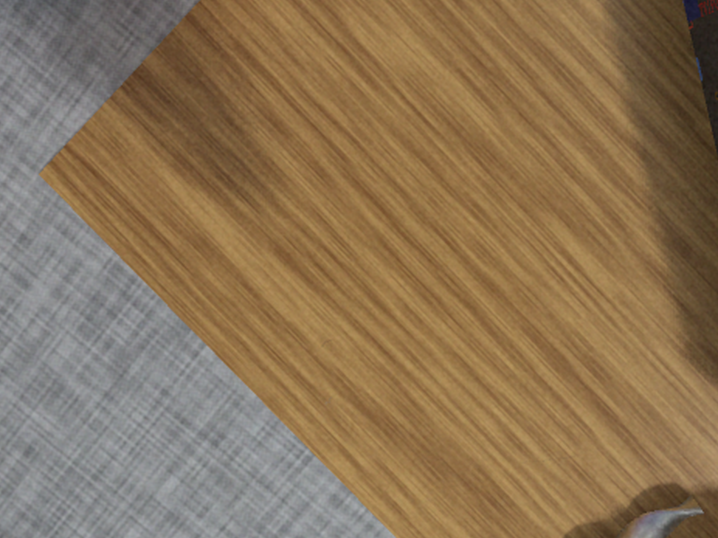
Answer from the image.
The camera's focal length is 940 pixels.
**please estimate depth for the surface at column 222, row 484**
10 inches

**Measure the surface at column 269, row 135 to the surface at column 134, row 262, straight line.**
2 inches

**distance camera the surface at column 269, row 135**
9 inches

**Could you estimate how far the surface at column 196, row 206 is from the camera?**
9 inches

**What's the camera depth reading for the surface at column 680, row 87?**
9 inches

